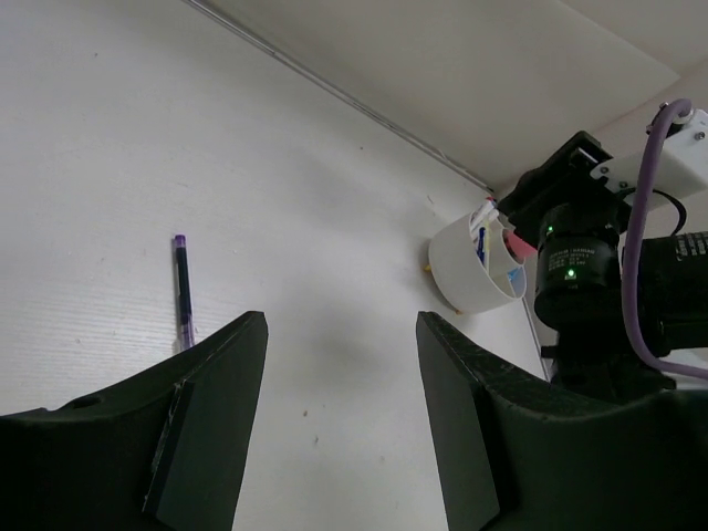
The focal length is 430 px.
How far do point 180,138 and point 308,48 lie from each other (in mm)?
319

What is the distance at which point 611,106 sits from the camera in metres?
0.834

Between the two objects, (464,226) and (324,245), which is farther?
(464,226)

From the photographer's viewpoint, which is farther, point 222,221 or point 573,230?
point 222,221

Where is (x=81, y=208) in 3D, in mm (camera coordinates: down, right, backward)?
(-51, -221, -344)

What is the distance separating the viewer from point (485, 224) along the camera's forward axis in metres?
0.642

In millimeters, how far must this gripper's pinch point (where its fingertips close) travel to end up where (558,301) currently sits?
202

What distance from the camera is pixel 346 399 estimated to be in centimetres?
45.7

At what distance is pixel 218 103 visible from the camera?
49.8 cm

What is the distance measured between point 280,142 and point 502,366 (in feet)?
1.660

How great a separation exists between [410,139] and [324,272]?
415 millimetres

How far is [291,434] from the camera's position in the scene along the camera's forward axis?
0.395m

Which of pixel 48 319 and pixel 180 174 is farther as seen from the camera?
pixel 180 174

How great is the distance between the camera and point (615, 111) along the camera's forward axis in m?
0.845

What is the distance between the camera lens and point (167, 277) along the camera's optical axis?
372mm

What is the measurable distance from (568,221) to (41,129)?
0.422 m

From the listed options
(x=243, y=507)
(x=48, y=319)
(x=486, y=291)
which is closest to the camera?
(x=48, y=319)

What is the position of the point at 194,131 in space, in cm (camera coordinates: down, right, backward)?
(-14.9, -17.3, -45.6)

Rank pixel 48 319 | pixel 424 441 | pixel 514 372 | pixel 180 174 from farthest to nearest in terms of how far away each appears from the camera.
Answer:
pixel 424 441
pixel 180 174
pixel 48 319
pixel 514 372

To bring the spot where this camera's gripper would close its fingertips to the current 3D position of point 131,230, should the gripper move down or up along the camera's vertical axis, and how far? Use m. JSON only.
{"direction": "up", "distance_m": 0.051}

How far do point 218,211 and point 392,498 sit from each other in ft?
1.130

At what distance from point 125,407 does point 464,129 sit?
0.887 metres

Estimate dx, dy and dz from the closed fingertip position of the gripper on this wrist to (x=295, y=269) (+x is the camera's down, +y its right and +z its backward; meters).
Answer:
(-0.019, -0.062, -0.330)

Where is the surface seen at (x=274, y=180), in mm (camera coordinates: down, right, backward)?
(-108, -97, -512)

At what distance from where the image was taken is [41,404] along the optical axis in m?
0.278

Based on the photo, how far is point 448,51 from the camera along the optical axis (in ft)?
2.257

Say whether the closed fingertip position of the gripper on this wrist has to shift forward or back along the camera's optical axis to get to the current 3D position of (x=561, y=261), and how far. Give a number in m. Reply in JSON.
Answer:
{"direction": "forward", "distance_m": 0.148}
